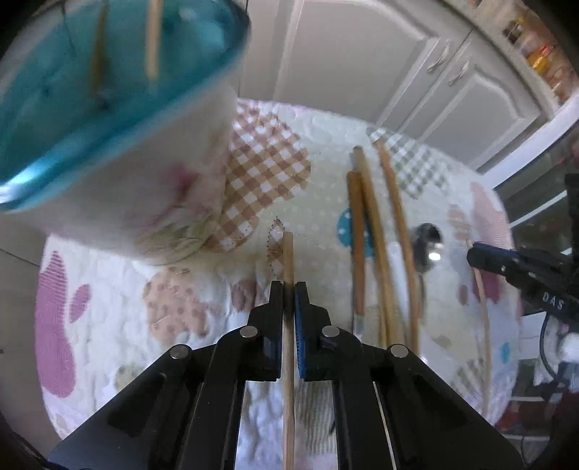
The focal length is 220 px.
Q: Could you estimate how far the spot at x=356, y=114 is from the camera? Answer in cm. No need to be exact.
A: Looks like 51 cm.
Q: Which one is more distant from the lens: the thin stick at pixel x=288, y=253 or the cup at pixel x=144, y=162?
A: The thin stick is further.
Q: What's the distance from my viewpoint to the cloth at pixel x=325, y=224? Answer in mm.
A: Roughly 163 mm.
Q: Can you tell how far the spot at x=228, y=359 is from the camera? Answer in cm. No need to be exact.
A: The camera is 7 cm from the spot at x=228, y=359.
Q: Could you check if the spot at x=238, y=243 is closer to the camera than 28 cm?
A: Yes.
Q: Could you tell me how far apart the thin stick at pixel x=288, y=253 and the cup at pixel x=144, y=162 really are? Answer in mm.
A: I'd say 112 mm.
